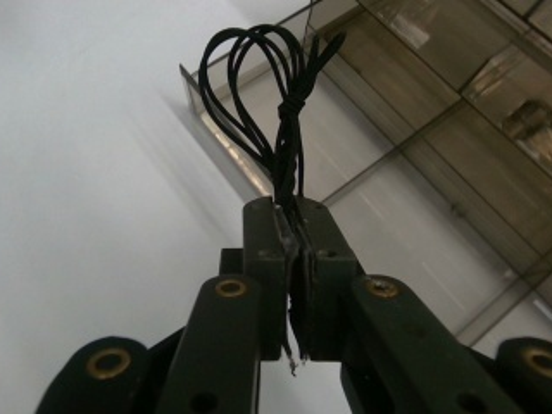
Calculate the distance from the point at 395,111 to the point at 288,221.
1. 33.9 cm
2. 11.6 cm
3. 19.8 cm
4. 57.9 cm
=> 2
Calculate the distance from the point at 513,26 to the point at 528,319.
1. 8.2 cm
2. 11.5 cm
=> 2
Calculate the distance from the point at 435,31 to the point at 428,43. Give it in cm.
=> 0.5 cm
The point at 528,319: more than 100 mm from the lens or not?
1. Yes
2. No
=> 1
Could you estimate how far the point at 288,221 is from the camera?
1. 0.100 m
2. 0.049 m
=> 1
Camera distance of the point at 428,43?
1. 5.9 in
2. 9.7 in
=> 1
